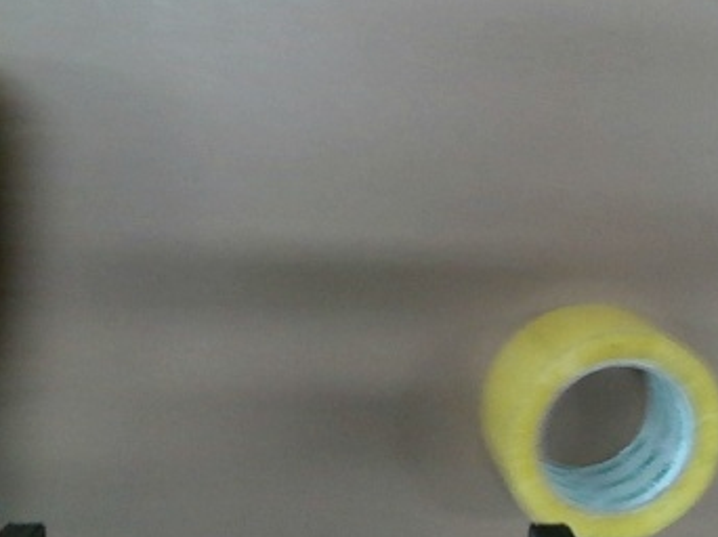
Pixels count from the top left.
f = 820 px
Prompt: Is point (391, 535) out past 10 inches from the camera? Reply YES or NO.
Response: YES

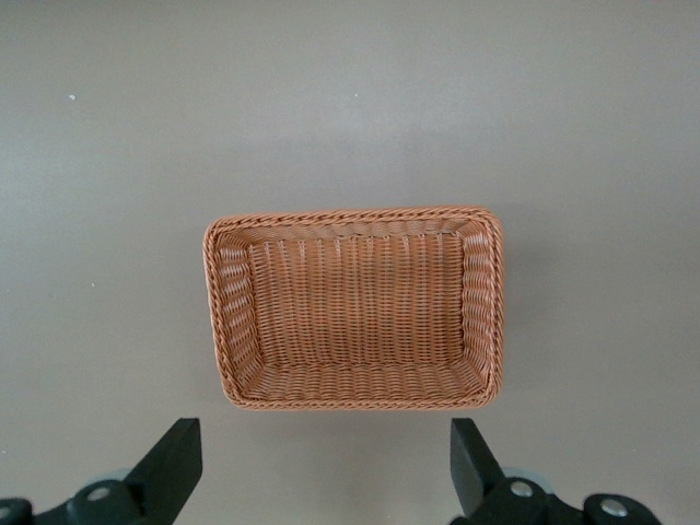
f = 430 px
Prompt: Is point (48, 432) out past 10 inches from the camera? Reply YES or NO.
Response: YES

